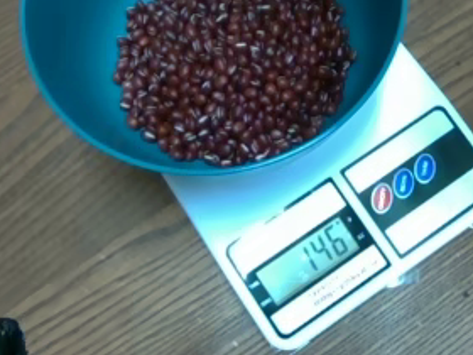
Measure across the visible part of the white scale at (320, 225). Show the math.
Actual span ~ 15.3 cm
Edges: (222, 269), (457, 112)
Span in pixels = sqrt((457 - 222)**2 + (269 - 112)**2) = 283 px
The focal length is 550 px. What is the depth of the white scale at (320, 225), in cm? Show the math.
Depth = focal length * actual span / span in pixels = 550 * 15.3 / 283 = 29.7 cm
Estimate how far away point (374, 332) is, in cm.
29.1
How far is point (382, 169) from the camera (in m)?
0.30
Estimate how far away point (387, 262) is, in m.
0.29
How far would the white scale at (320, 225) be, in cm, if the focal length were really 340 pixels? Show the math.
Depth = focal length * actual span / span in pixels = 340 * 15.3 / 283 = 18.4 cm
